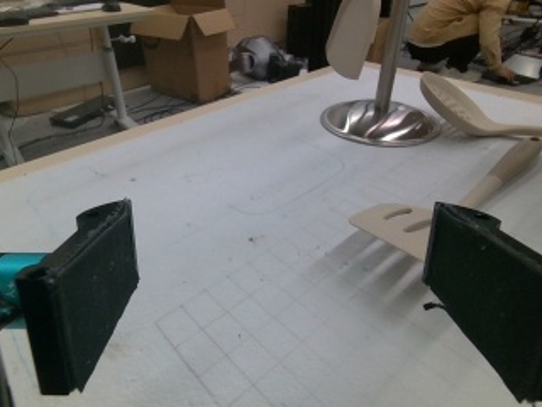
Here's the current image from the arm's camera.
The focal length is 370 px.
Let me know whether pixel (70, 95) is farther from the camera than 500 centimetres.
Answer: No.
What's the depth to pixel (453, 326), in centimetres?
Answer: 23.1 centimetres.
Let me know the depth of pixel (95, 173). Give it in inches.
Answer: 14.8 inches.
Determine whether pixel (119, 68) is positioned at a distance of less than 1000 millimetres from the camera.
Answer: No.
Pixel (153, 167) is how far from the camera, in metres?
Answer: 0.389 metres.
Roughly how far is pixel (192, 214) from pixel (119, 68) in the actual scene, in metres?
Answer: 2.427 metres.
